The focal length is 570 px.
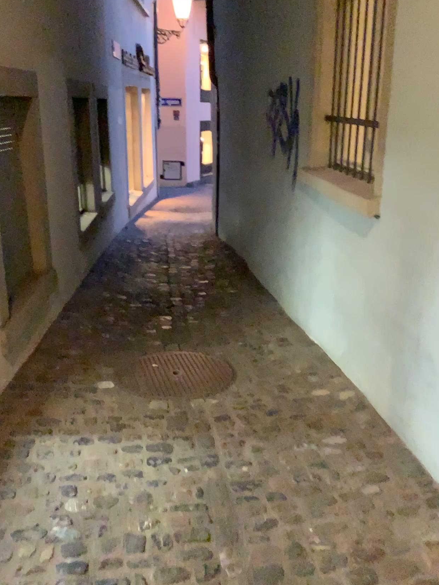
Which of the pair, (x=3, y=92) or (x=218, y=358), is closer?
(x=3, y=92)

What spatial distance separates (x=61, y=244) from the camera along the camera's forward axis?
422 centimetres

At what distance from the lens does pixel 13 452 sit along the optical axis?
2.44 meters

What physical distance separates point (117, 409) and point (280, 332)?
4.93 ft

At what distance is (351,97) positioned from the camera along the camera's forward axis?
130 inches

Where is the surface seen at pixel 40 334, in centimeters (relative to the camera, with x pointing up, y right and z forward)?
(-27, -114, 363)

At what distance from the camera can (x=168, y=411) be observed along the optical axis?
9.45ft

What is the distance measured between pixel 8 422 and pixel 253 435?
114 cm

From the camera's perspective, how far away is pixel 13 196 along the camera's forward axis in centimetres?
328

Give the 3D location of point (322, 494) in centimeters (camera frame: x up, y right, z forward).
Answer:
(-77, 40, 220)

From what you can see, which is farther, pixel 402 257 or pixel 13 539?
pixel 402 257

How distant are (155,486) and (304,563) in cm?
67

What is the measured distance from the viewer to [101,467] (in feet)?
7.77

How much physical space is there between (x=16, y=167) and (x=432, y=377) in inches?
101

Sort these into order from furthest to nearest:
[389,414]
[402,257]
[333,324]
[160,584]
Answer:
[333,324], [389,414], [402,257], [160,584]

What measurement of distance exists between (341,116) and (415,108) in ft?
4.42

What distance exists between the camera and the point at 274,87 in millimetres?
4457

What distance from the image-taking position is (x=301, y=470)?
235cm

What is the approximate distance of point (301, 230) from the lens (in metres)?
4.04

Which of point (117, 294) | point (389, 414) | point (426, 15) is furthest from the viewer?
point (117, 294)

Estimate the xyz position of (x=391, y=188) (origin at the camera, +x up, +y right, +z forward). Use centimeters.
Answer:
(47, 77, 252)

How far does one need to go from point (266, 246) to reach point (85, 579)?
3.54 meters

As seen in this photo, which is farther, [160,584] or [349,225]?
[349,225]
